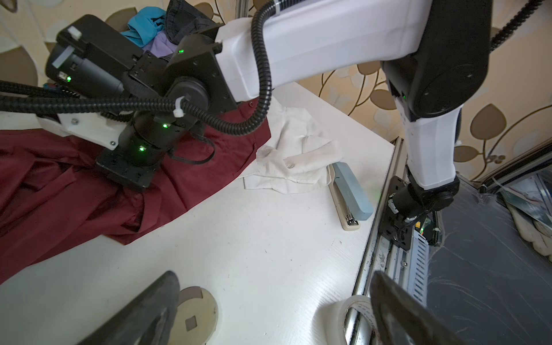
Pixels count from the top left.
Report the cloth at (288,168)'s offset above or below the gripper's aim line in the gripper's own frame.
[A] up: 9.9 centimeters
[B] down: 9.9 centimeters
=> [B]
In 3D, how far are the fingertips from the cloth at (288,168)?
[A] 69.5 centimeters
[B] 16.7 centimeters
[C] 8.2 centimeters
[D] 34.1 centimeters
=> [D]
